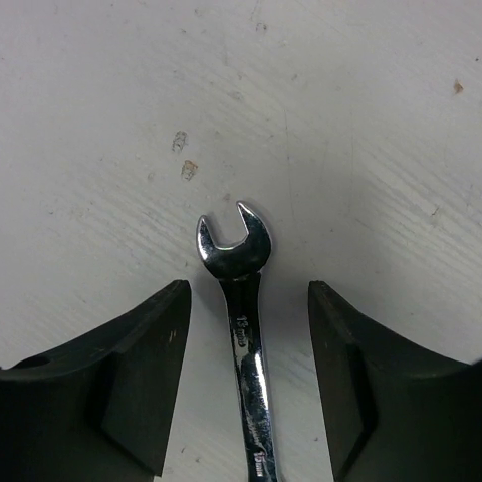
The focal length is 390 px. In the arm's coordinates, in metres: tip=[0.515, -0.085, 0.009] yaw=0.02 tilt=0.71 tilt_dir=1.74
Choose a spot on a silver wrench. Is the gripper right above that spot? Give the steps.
Silver wrench: pixel (236, 265)
Where the gripper would land: (249, 289)
Gap right in the image ≈ -0.004 m
Gap up in the image ≈ 0.010 m
Image right, in the arm's axes = (cos(yaw), sin(yaw)) = (cos(0.02), sin(0.02)) = (1.000, 0.020)
Image up, in the arm's axes = (-sin(yaw), cos(yaw)) = (-0.020, 1.000)
Move = gap right · image right + gap up · image up = -0.004 · (1.000, 0.020) + 0.010 · (-0.020, 1.000) = (-0.004, 0.010) m
Target = tip + move = (0.515, -0.085) + (-0.004, 0.010) = (0.511, -0.075) m
Length of the move = √((-0.004)² + 0.010²) = 0.011 m
Lined up (within 0.02 m)? 0.011 < 0.02, so yes
